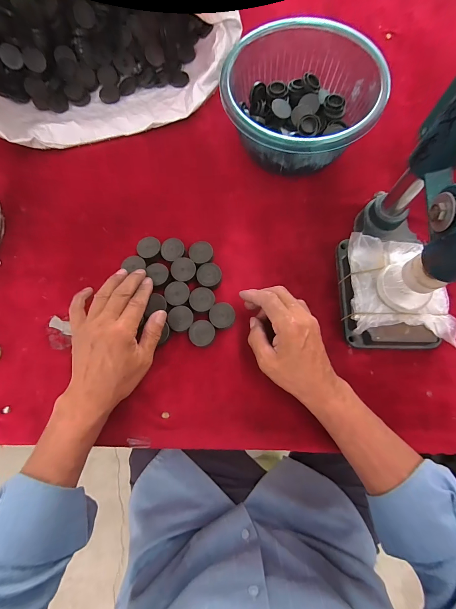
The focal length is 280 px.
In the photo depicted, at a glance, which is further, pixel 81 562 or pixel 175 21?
pixel 81 562

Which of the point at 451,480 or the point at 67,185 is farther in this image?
the point at 67,185

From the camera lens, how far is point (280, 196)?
1.367 feet

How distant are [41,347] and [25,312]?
5.5 cm

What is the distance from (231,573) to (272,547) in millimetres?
67

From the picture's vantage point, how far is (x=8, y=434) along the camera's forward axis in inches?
13.77

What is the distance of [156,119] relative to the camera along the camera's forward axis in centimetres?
44.9

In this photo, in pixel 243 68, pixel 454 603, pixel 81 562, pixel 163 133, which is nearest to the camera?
pixel 454 603

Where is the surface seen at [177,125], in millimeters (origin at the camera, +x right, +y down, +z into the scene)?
(-81, -289, 452)

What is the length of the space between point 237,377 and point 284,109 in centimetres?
40.5

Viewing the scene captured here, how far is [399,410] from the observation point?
338mm

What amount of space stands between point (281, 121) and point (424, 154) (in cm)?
25.1

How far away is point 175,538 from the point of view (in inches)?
16.93

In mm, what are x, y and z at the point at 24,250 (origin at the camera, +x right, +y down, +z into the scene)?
(-297, -79, 412)

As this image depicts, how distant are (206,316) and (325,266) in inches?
6.87

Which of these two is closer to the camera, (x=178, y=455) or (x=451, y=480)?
(x=451, y=480)

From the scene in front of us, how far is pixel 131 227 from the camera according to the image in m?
0.413

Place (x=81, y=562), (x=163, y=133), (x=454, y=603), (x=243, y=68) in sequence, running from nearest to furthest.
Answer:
(x=454, y=603) → (x=243, y=68) → (x=163, y=133) → (x=81, y=562)

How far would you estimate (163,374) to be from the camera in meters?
0.362

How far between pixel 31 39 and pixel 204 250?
1.519 feet

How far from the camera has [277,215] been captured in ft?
1.345

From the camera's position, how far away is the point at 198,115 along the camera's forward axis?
0.455 metres

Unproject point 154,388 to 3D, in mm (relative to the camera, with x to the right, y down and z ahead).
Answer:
(-93, 106, 356)
